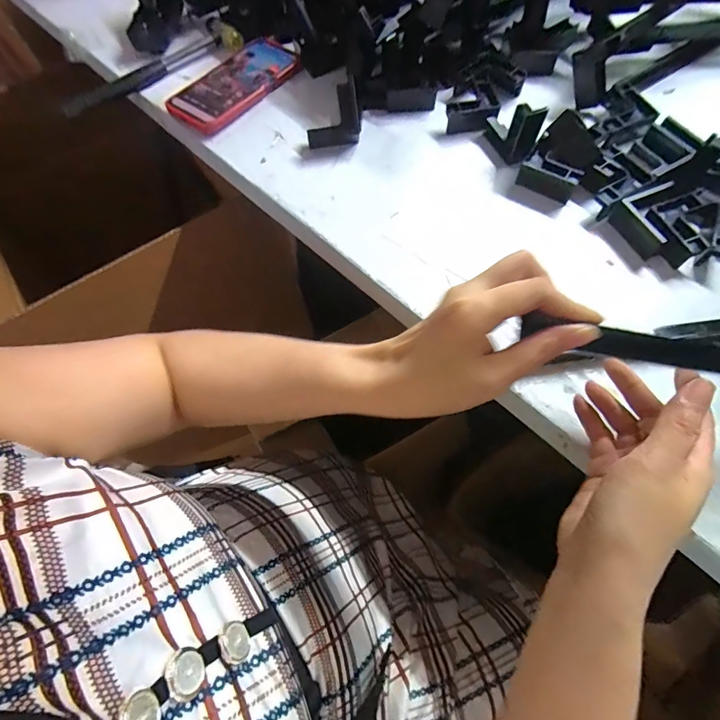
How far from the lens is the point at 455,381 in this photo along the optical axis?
24.5 cm

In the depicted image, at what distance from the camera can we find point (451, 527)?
66.7 cm

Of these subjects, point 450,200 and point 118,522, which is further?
point 450,200

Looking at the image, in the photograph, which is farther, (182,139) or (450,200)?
(182,139)

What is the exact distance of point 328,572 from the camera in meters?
0.38

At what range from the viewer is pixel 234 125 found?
0.47 metres

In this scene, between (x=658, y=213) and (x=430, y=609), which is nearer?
(x=658, y=213)

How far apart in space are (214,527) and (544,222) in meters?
0.40

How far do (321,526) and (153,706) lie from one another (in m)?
0.25

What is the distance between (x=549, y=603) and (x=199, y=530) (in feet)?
0.73

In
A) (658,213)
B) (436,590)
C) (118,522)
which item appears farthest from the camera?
(436,590)

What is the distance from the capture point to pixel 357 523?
0.47 meters

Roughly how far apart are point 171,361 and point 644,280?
0.41 meters

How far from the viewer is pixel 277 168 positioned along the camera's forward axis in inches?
17.39

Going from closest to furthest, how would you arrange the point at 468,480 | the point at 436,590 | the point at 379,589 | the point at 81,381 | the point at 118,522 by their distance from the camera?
the point at 118,522, the point at 81,381, the point at 379,589, the point at 436,590, the point at 468,480

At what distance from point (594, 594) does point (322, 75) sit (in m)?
0.57

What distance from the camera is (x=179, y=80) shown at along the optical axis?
0.51 metres

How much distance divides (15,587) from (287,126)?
1.535 feet

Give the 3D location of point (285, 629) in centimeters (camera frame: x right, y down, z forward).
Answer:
(-5.8, 21.0, 31.7)

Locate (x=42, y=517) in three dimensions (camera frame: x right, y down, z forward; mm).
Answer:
(-151, 75, 194)

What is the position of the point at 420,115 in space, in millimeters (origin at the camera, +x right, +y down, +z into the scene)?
(69, -281, 468)

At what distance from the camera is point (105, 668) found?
179 mm

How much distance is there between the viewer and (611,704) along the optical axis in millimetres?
208
